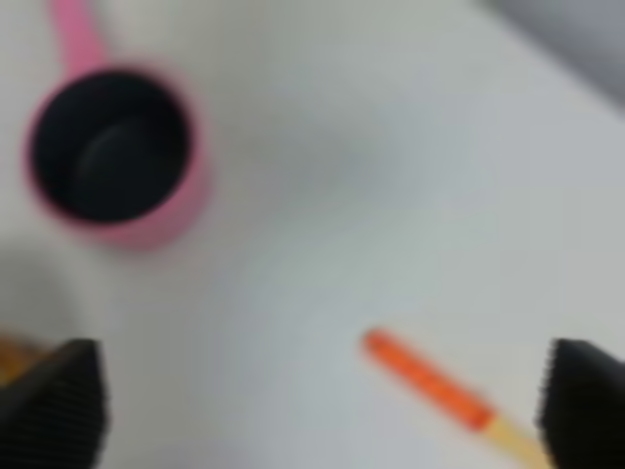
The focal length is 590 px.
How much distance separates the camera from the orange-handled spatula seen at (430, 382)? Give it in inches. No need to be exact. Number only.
13
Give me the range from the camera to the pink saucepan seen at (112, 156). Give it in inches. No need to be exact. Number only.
14
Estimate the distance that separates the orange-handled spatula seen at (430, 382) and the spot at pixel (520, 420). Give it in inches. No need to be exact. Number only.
2
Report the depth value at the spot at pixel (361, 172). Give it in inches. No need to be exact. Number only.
14
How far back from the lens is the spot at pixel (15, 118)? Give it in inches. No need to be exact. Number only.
14
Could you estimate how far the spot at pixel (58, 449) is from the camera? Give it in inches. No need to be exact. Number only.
4
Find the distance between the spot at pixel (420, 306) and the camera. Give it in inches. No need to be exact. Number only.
13
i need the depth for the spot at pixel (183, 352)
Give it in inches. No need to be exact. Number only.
13
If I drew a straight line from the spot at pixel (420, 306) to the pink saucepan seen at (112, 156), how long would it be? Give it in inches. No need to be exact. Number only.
8
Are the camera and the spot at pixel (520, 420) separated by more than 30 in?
No
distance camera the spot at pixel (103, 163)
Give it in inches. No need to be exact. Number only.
13
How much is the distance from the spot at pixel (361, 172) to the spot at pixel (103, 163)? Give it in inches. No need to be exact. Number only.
6
